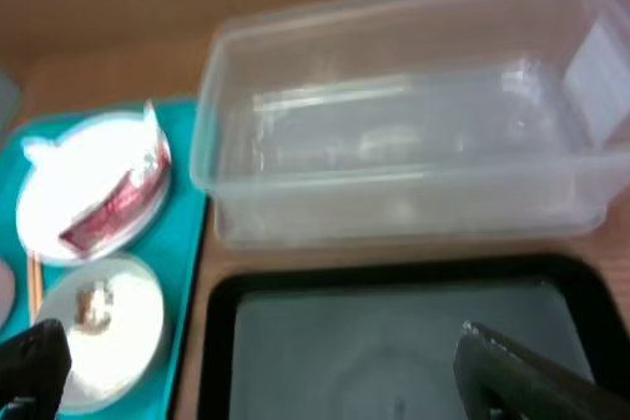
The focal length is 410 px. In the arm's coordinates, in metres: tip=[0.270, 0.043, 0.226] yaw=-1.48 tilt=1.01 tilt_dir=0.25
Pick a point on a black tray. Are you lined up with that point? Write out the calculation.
Black tray: pixel (517, 282)
Going straight down, the gripper lands at: (338, 412)
Gap right in the image ≈ 0.140 m
Gap up in the image ≈ 0.084 m
Image right, in the arm's axes = (cos(yaw), sin(yaw)) = (cos(-1.48), sin(-1.48)) = (0.091, -0.996)
Image up, in the arm's axes = (-sin(yaw), cos(yaw)) = (0.996, 0.091)
Move = gap right × image right + gap up × image up = 0.140 × (0.091, -0.996) + 0.084 × (0.996, 0.091) = (0.096, -0.132) m
Target = tip + move = (0.270, 0.043) + (0.096, -0.132) = (0.366, -0.089) m
Distance to move = √(0.096² + (-0.132)²) = 0.163 m
Lined up (within 0.02 m)? 0.163 ≥ 0.02, so no
